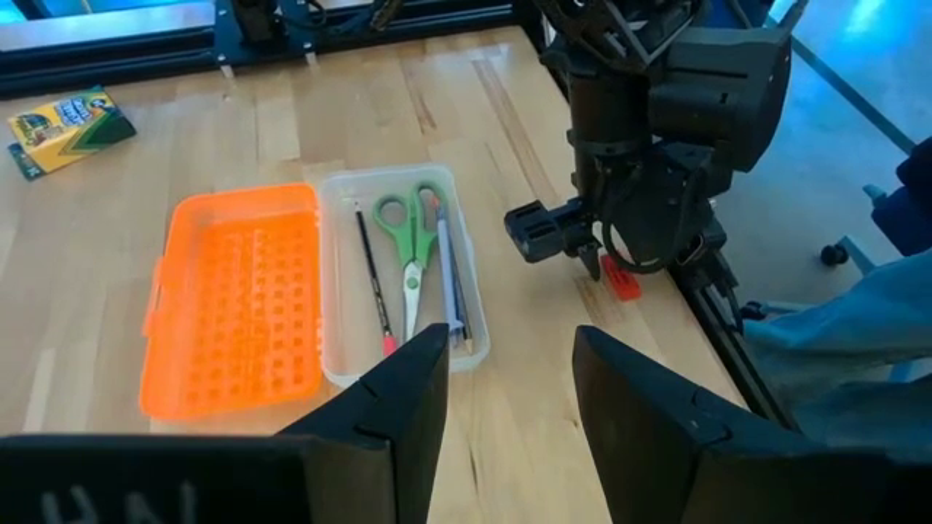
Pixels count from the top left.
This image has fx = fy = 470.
(1) In this image, should the gripper shift left or right to widen the gap between itself and the green-handled scissors at 409,232?
Solution: Right
(2) right or left: which way should the dark pencil at 376,291 be moved, in this photo, to come into line with the gripper?
Solution: Right
(3) If the gripper travels 56 cm the way it's pointing, do its fingertips pass the point level with the dark pencil at 376,291? True or false?
Solution: True
